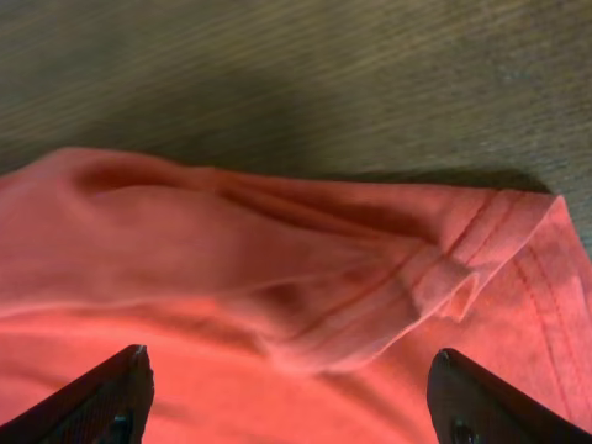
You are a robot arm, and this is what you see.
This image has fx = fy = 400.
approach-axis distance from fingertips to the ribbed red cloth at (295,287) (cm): 4.3
